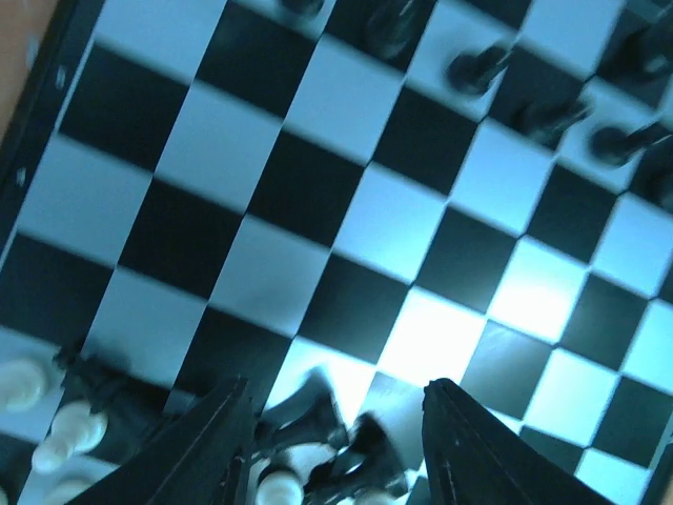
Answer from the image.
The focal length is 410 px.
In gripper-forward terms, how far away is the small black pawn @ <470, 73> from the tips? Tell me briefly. 7.9 cm or so.
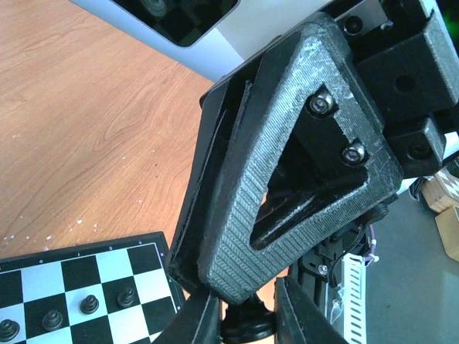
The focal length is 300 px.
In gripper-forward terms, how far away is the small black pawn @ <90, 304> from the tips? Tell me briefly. 13.4 cm or so.
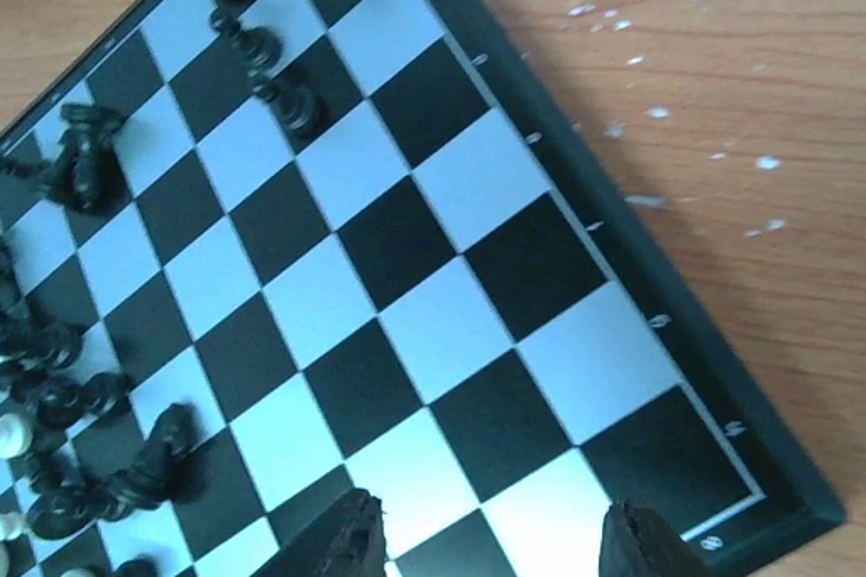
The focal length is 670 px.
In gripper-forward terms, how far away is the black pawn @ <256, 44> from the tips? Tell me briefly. 16.3 cm or so.
